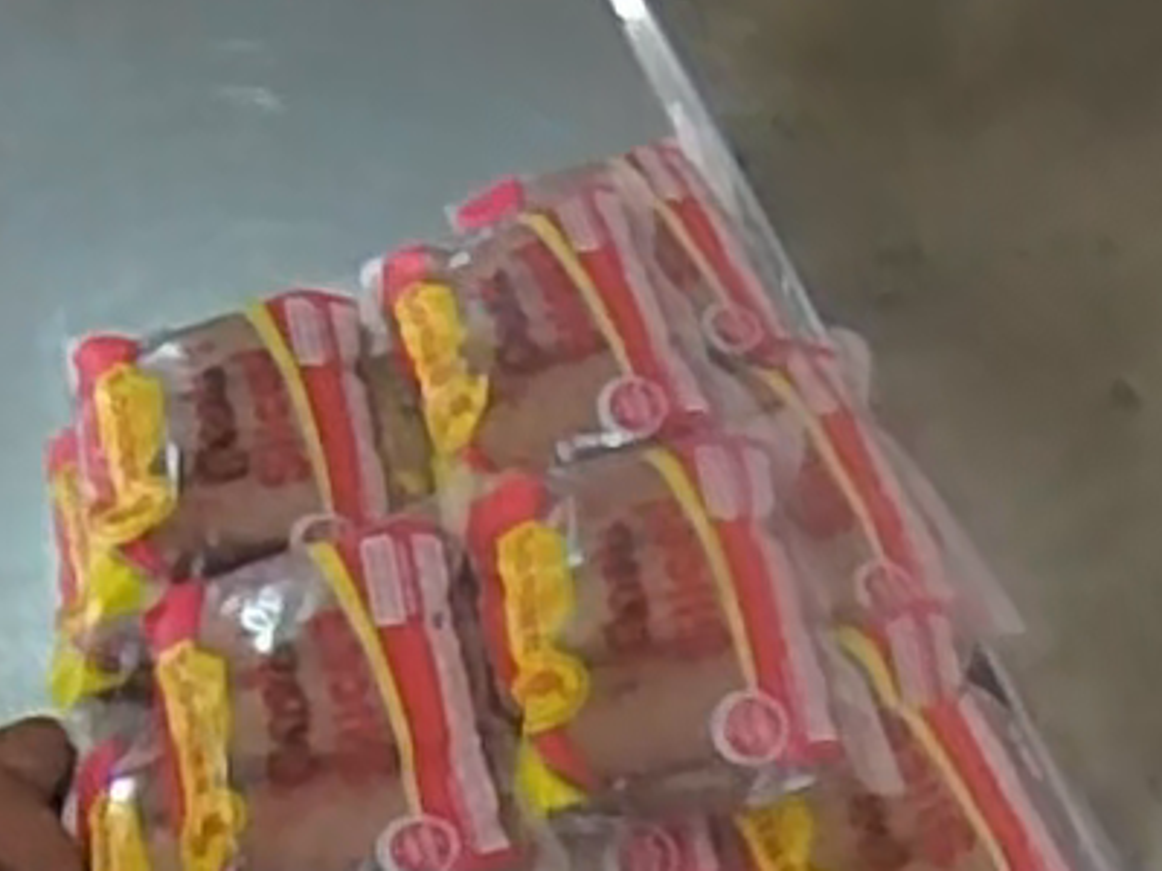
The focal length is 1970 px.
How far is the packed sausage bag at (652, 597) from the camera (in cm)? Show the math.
Opposite edges: (610, 452), (687, 798)
Real size ≈ 11.3 cm
Size in the image = sqrt((687 - 610)^2 + (798 - 452)^2) = 354 px
Distance = focal length * real size / size in the image = 1970 * 11.3 / 354 = 62.9 cm
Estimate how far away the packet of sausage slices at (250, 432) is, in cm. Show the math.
Opposite edges: (80, 471), (369, 405)
Real size ≈ 10.3 cm
Size in the image = sqrt((369 - 80)^2 + (471 - 405)^2) = 296 px
Distance = focal length * real size / size in the image = 1970 * 10.3 / 296 = 68.6 cm
